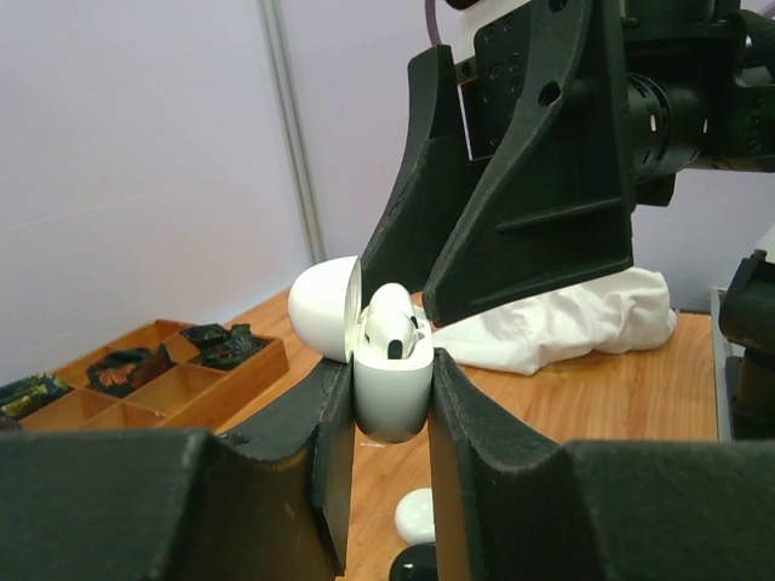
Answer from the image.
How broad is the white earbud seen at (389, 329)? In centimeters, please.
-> 1.3 cm
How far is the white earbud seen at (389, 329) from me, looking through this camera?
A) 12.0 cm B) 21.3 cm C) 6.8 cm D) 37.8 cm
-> A
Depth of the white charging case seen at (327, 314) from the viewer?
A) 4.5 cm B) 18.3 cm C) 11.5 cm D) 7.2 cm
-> C
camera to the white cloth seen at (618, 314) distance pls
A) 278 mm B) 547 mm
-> B
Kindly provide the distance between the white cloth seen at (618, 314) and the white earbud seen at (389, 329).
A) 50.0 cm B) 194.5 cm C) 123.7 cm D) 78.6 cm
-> A
